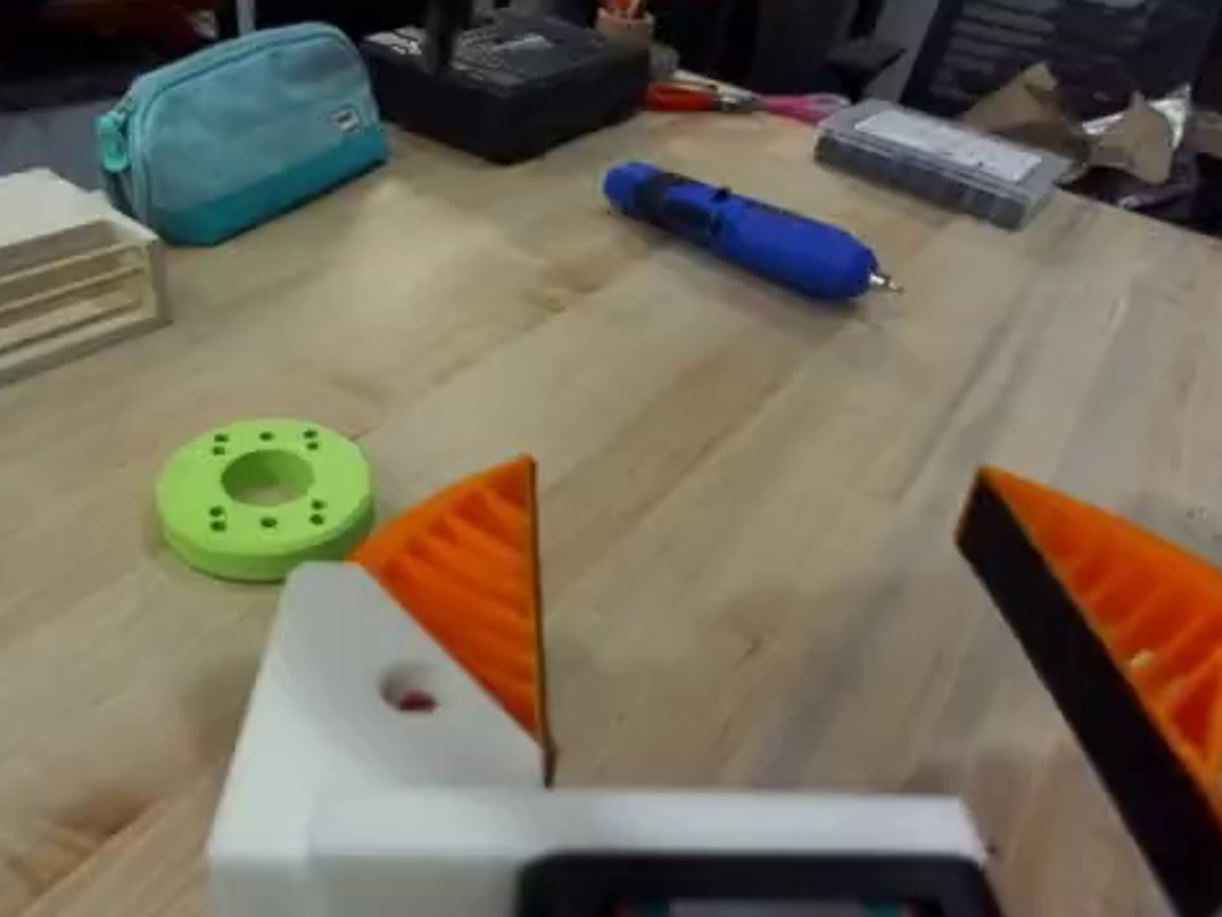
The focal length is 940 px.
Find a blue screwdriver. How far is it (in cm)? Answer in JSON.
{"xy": [794, 249], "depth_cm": 61.4}
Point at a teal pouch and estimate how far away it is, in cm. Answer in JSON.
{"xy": [244, 127], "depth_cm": 60.0}
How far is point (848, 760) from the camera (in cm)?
34.2
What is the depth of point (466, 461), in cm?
45.3
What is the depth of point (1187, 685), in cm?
14.8
